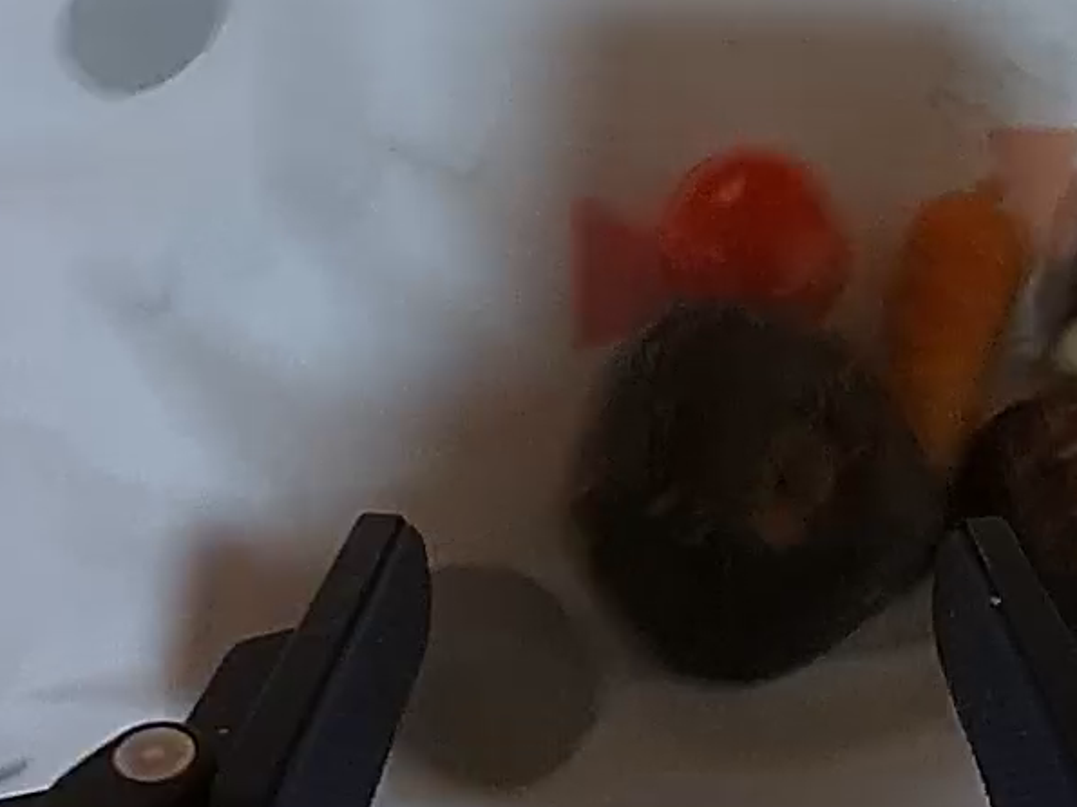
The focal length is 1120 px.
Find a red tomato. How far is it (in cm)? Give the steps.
Pixel: (752, 227)
Endpoints: (663, 211), (847, 245)
Size in pixels = sqrt((847 - 663)^2 + (245 - 211)^2) = 187 px
Physical size: about 2.6 cm
Distance = focal length * physical size / size in pixels = 1120 * 2.6 / 187 = 15.6 cm
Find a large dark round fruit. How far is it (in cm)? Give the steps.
Pixel: (752, 480)
Endpoints: (632, 344), (850, 630)
Size in pixels = sqrt((850 - 632)^2 + (630 - 344)^2) = 360 px
Physical size: about 4.5 cm
Distance = focal length * physical size / size in pixels = 1120 * 4.5 / 360 = 14.0 cm
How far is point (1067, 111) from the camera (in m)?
0.21
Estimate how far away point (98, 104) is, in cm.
16.0
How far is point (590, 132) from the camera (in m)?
0.18
